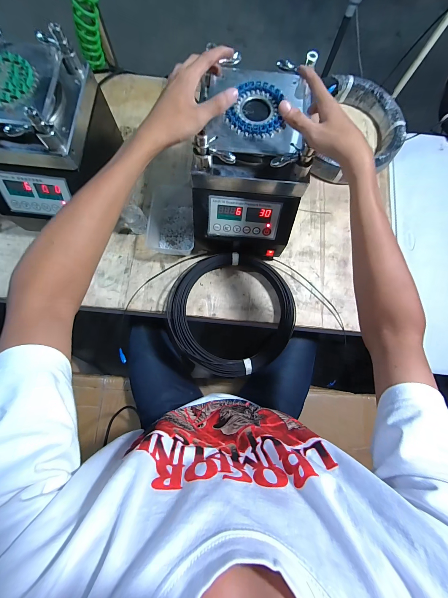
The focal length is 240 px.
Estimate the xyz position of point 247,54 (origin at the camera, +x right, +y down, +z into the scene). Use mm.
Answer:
(183, -1920, 1872)

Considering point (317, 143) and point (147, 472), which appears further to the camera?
point (317, 143)

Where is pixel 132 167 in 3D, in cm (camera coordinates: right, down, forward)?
(-12.0, -17.2, 31.3)

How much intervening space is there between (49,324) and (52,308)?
1.7cm

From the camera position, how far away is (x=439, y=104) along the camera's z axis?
836 mm

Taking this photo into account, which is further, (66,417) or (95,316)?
(95,316)

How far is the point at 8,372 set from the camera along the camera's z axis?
207 millimetres

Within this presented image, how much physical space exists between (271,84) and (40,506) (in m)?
0.62

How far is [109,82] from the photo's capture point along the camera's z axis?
72.6 cm

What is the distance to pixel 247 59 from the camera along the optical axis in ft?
6.16

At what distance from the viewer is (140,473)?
0.22m

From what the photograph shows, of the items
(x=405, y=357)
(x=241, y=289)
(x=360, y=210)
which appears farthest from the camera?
(x=241, y=289)

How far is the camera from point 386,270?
1.066ft

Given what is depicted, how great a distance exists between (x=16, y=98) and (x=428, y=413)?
750 millimetres

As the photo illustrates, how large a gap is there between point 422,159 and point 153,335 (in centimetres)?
102.3

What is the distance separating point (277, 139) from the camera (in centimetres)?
41.1

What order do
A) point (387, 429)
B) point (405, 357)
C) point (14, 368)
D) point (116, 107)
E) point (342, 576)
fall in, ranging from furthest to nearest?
point (116, 107) → point (405, 357) → point (387, 429) → point (14, 368) → point (342, 576)

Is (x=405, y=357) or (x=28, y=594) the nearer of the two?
(x=28, y=594)

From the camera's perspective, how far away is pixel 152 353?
67.9 centimetres

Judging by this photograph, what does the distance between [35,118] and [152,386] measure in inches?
22.70

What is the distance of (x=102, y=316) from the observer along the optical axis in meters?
1.33

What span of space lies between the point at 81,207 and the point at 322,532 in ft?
1.29

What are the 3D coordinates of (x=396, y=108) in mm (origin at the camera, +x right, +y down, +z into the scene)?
(489, -538, 673)
